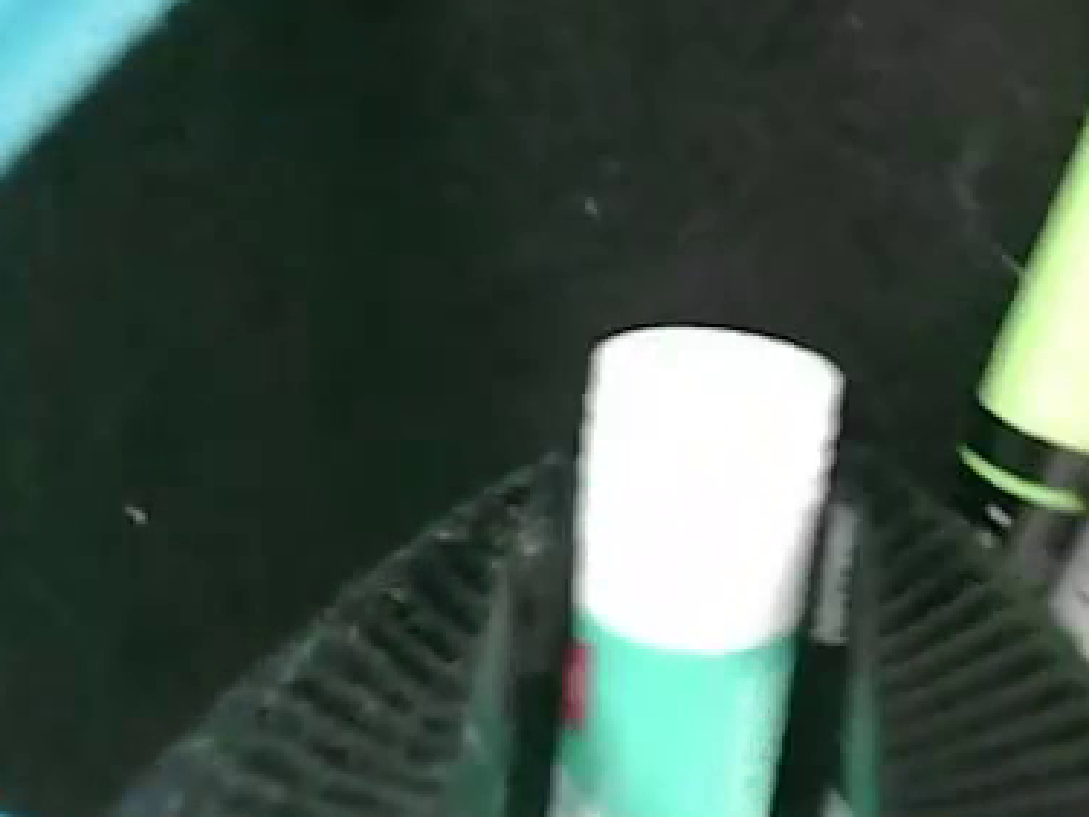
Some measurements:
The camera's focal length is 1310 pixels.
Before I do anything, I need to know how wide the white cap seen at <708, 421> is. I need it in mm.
21 mm
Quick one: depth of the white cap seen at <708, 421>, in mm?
109 mm
